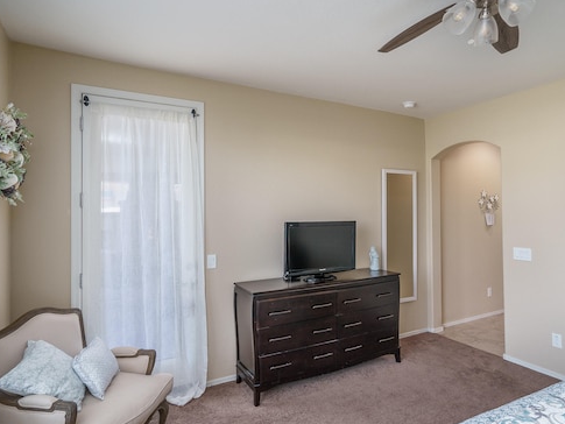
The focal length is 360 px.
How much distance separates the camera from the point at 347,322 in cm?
332

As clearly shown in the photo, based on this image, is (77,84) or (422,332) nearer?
(77,84)

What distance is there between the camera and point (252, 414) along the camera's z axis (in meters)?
2.76

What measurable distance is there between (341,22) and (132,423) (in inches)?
105

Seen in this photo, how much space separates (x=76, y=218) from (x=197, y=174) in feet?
3.19

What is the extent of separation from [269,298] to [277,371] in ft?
1.97

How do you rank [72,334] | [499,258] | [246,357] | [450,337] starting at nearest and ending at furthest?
[72,334], [246,357], [450,337], [499,258]

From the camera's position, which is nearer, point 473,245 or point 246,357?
point 246,357

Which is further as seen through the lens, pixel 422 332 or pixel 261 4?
pixel 422 332

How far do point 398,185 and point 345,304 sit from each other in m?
1.78

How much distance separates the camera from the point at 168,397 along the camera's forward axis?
297 cm

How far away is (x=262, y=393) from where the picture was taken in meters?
3.07

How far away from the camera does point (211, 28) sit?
2.36m

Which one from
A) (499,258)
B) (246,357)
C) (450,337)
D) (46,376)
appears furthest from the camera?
(499,258)

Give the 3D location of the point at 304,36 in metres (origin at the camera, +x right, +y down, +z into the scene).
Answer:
(0.16, -1.21, 2.43)

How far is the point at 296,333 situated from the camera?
3.06m

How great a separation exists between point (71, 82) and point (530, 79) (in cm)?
391

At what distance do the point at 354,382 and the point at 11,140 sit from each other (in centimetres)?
310

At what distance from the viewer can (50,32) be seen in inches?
97.3

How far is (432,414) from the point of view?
8.66 feet

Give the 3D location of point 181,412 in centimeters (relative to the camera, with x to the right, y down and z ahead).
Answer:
(-77, 154, 281)

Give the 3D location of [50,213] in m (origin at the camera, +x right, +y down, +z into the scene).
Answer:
(-1.69, 0.01, 2.73)

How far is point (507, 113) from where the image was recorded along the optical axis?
3.55m
